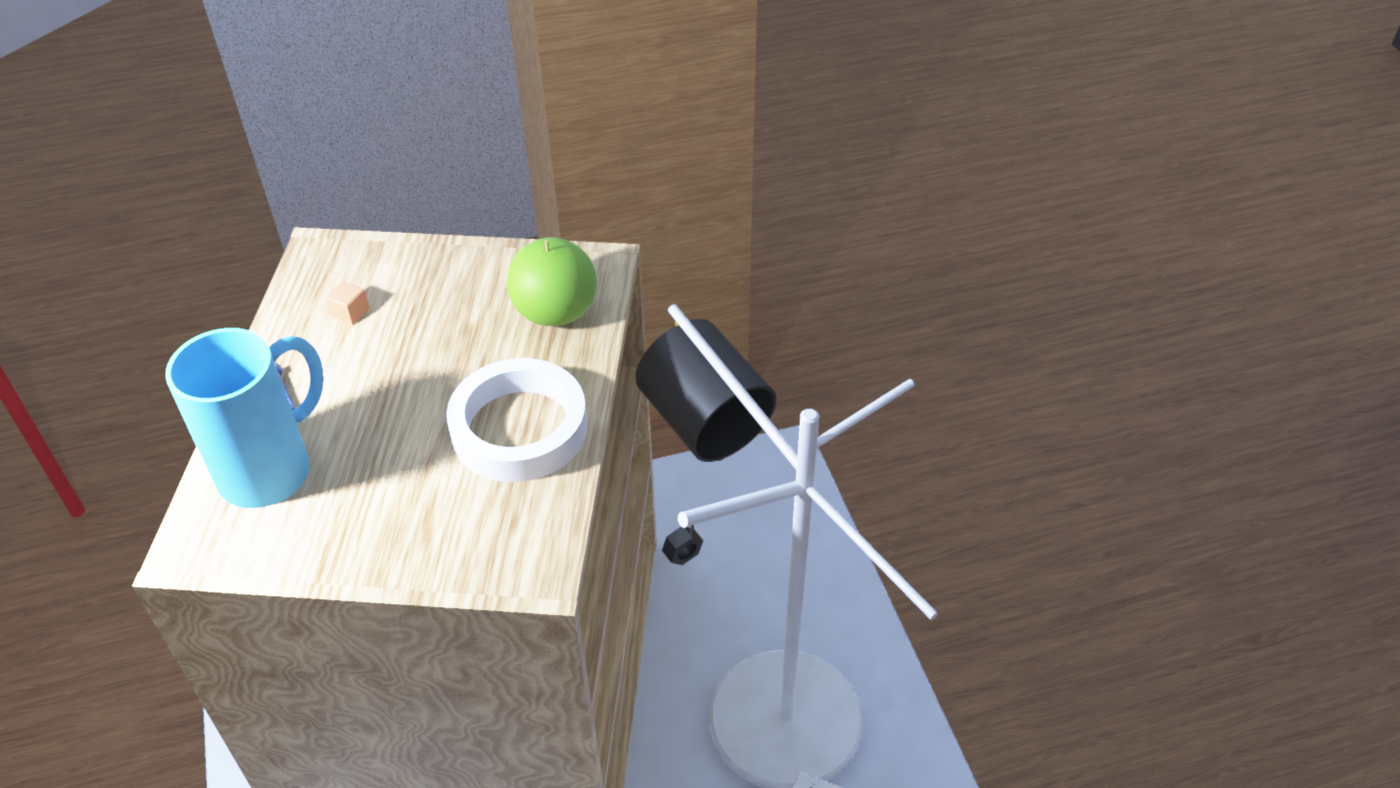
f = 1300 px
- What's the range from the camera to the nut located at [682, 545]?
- 0.955 meters.
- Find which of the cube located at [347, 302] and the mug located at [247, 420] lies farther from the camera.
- The cube.
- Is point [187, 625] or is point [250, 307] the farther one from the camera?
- Point [250, 307].
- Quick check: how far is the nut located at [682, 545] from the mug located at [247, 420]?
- 0.316 meters.
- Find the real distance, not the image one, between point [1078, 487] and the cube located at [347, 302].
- 1.817 meters.
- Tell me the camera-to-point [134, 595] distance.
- 2.374 meters.
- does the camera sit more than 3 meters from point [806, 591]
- No.
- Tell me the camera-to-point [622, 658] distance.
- 1.163 meters.
